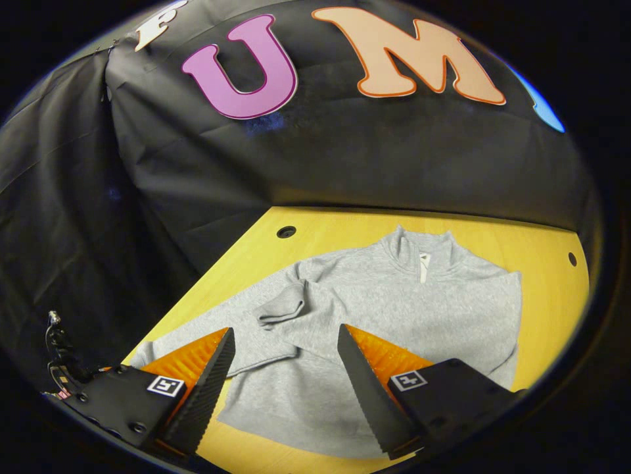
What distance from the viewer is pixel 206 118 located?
390 millimetres

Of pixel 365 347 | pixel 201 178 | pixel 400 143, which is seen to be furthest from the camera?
pixel 201 178

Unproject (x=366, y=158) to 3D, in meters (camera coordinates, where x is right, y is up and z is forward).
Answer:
(0.120, 0.199, 0.440)

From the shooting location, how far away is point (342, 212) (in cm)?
56.5

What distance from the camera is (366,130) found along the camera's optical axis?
39.0 centimetres

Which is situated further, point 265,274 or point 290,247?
point 290,247

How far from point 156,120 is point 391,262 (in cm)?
69.5

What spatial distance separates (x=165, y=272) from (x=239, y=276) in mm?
466

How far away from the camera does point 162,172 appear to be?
512mm

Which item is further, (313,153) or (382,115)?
(313,153)

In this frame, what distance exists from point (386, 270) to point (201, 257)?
0.69 meters

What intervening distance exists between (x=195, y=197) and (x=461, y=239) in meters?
0.73

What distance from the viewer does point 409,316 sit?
10.48 inches

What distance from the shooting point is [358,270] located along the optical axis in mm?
380

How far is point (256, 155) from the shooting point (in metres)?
0.48

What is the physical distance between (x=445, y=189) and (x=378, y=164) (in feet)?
0.57

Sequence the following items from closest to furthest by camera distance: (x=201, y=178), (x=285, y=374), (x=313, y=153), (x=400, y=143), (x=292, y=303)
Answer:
(x=285, y=374) → (x=292, y=303) → (x=400, y=143) → (x=313, y=153) → (x=201, y=178)

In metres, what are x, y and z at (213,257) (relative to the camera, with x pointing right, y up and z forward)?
(-0.386, -0.089, 0.733)

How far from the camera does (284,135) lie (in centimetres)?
43.4

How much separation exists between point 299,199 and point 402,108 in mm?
380

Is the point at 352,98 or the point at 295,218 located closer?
the point at 352,98

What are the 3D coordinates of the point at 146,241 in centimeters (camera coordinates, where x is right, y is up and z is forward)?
(-60.8, -1.3, 59.1)

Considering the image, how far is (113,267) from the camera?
44.8cm
